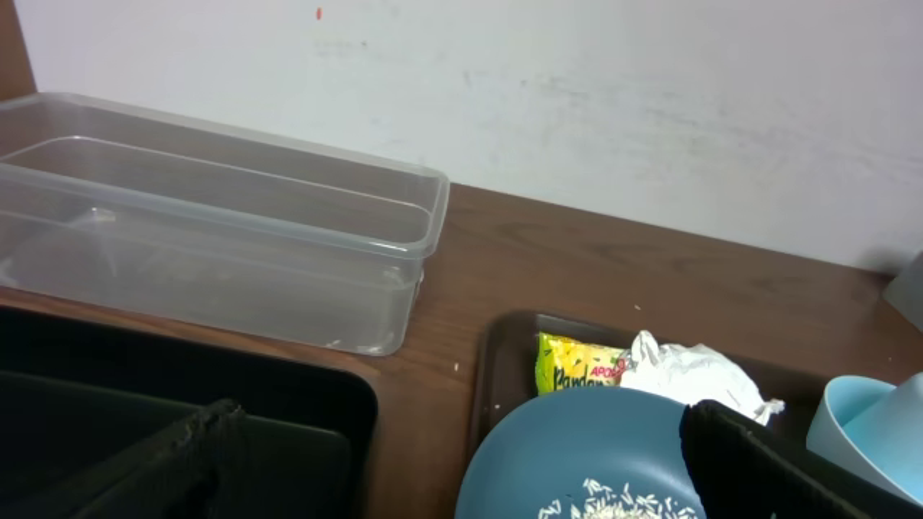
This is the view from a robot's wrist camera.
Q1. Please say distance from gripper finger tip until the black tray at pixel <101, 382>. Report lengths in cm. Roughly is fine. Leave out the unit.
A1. 27

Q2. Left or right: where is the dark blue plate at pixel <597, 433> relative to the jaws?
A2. right

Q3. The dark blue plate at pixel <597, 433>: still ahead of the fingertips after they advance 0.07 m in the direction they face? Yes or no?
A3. yes

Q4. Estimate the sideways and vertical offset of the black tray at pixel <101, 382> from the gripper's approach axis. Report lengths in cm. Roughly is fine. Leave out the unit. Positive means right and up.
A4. (-21, -11)

